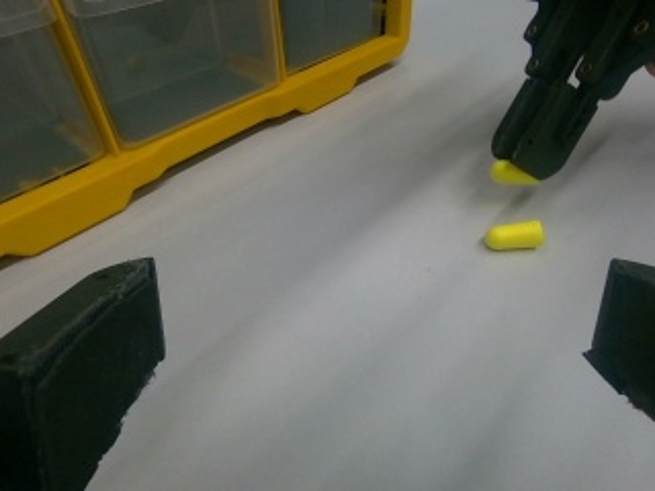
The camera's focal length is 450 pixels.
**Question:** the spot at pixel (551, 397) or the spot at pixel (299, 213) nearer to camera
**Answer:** The spot at pixel (551, 397)

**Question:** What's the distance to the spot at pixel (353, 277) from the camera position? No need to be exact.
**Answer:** 0.20 meters

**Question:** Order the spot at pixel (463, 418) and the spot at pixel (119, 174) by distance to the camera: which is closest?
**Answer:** The spot at pixel (463, 418)

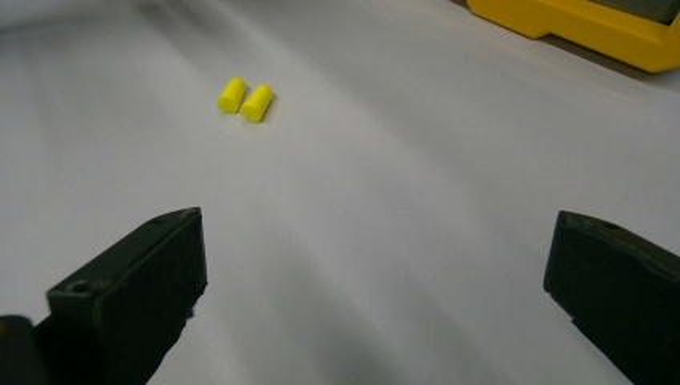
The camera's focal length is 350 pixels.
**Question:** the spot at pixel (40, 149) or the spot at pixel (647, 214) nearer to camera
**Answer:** The spot at pixel (647, 214)

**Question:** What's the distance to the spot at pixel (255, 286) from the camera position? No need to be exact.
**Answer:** 0.15 meters

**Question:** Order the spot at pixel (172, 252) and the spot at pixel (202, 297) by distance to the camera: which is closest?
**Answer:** The spot at pixel (172, 252)

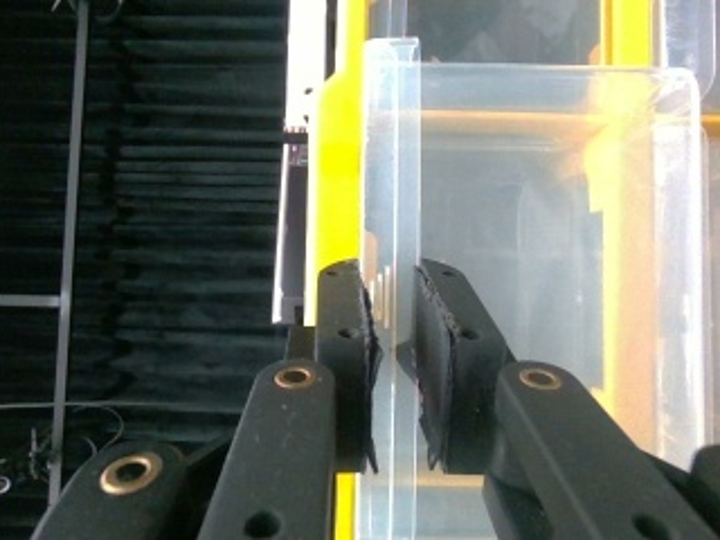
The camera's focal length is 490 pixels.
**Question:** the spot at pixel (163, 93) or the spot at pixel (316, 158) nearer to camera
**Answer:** The spot at pixel (316, 158)

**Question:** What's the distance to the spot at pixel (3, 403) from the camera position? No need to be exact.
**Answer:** 1.94 meters

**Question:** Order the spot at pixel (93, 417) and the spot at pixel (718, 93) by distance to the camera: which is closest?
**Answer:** The spot at pixel (718, 93)

